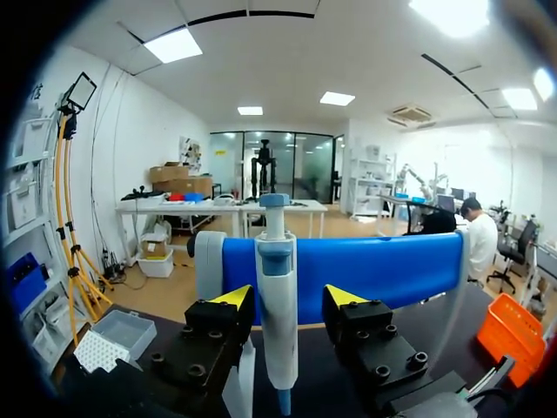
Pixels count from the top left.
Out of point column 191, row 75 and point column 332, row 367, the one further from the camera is point column 191, row 75.
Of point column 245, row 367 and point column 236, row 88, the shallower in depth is point column 245, row 367.
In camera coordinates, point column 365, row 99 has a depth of 2.82 m.
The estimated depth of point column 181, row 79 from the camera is 1.94 m.
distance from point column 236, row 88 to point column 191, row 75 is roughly 0.95 m
